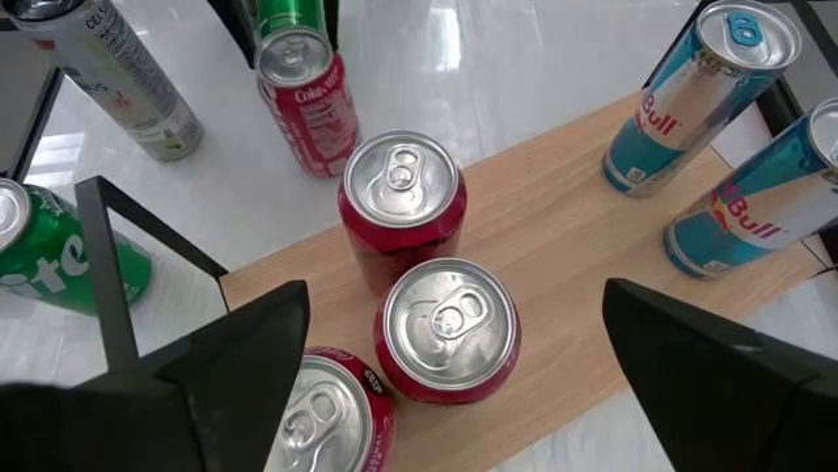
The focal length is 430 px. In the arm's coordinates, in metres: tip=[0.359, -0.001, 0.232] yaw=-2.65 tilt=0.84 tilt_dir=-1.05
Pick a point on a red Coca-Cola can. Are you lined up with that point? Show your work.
Red Coca-Cola can: pixel (402, 197)
Going straight down, the gripper lands at: (448, 362)
Offset right in the picture: about -0.020 m
Offset up in the picture: about 0.073 m
Picture right, in the arm's axes = (cos(yaw), sin(yaw)) = (cos(-2.65), sin(-2.65)) = (-0.882, -0.472)
Picture up, in the arm's axes = (-sin(yaw), cos(yaw)) = (0.472, -0.882)
Move = offset right * picture right + offset up * picture up = -0.020 * (-0.882, -0.472) + 0.073 * (0.472, -0.882) = (0.052, -0.055) m
Goal = tip + move = (0.359, -0.001) + (0.052, -0.055) = (0.411, -0.056) m
Distance to move = sqrt(0.052^2 + (-0.055)^2) = 0.076 m
Lined up (within 0.02 m)? 0.076 >= 0.02, so no
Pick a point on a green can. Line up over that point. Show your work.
Green can: pixel (45, 266)
Going straight down, the gripper lands at: (448, 362)
Offset right in the picture: about -0.246 m
Offset up in the picture: about 0.068 m
Picture right, in the arm's axes = (cos(yaw), sin(yaw)) = (cos(-2.65), sin(-2.65)) = (-0.882, -0.472)
Picture up, in the arm's axes = (-sin(yaw), cos(yaw)) = (0.472, -0.882)
Move = offset right * picture right + offset up * picture up = -0.246 * (-0.882, -0.472) + 0.068 * (0.472, -0.882) = (0.249, 0.056) m
Goal = tip + move = (0.359, -0.001) + (0.249, 0.056) = (0.608, 0.055) m
Distance to move = sqrt(0.249^2 + 0.056^2) = 0.255 m
Lined up to begin with (within 0.02 m)? 0.255 >= 0.02, so no
